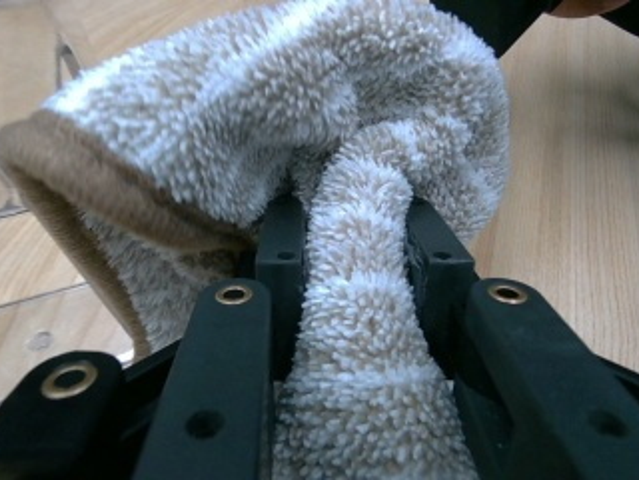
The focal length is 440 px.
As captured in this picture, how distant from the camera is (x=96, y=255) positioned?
0.325ft

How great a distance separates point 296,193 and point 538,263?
0.131m

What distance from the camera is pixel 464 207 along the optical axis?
0.117 meters

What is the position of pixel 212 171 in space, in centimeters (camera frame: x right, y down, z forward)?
(-2.1, -1.4, 8.7)

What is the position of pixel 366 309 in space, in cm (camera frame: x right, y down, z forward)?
(0.9, 1.3, 8.0)

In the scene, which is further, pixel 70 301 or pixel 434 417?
pixel 70 301

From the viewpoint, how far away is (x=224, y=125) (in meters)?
0.086

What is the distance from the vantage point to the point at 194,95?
83 mm

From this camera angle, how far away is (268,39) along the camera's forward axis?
9.1 centimetres

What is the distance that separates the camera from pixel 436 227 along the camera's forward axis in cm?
9.1

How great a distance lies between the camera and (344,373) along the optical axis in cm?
7.4

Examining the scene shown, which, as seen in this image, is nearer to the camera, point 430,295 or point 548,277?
point 430,295

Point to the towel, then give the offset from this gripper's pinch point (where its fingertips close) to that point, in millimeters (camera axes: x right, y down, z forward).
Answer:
(294, 121), offset (-15, -27, -20)

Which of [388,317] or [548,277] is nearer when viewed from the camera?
[388,317]

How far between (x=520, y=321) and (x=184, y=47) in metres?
0.081

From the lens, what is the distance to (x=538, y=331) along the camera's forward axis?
0.065 meters

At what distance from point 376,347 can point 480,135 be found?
63mm

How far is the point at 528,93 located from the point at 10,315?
0.970 ft
